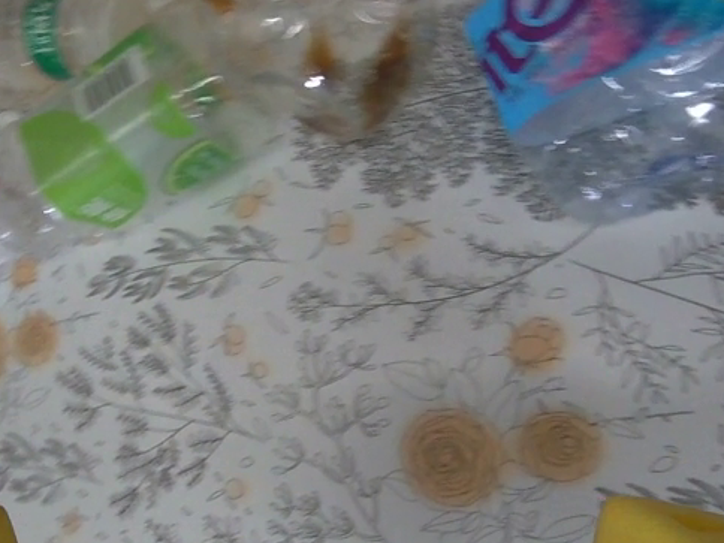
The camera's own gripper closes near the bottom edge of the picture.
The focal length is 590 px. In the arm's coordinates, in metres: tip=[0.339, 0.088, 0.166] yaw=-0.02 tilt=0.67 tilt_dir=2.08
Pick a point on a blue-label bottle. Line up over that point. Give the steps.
Blue-label bottle: pixel (609, 39)
Where the gripper would land: (443, 440)
Offset right in the image ≈ 0.064 m
Offset up in the image ≈ 0.124 m
Image right, in the arm's axes = (cos(yaw), sin(yaw)) = (cos(-0.02), sin(-0.02)) = (1.000, -0.020)
Image up, in the arm's axes = (-sin(yaw), cos(yaw)) = (0.020, 1.000)
Move = offset right × image right + offset up × image up = 0.064 × (1.000, -0.020) + 0.124 × (0.020, 1.000) = (0.066, 0.123) m
Target = tip + move = (0.339, 0.088) + (0.066, 0.123) = (0.405, 0.211) m
Length of the move = √(0.066² + 0.123²) = 0.140 m
Already lined up (within 0.02 m)? 0.140 ≥ 0.02, so no
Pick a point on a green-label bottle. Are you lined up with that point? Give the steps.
Green-label bottle: pixel (123, 135)
Where the gripper would land: (443, 440)
Offset right in the image ≈ -0.109 m
Offset up in the image ≈ 0.122 m
Image right, in the arm's axes = (cos(yaw), sin(yaw)) = (cos(-0.02), sin(-0.02)) = (1.000, -0.020)
Image up, in the arm's axes = (-sin(yaw), cos(yaw)) = (0.020, 1.000)
Move = offset right × image right + offset up × image up = -0.109 × (1.000, -0.020) + 0.122 × (0.020, 1.000) = (-0.107, 0.124) m
Target = tip + move = (0.339, 0.088) + (-0.107, 0.124) = (0.232, 0.212) m
Length of the move = √((-0.107)² + 0.124²) = 0.164 m
Lined up (within 0.02 m)? 0.164 ≥ 0.02, so no
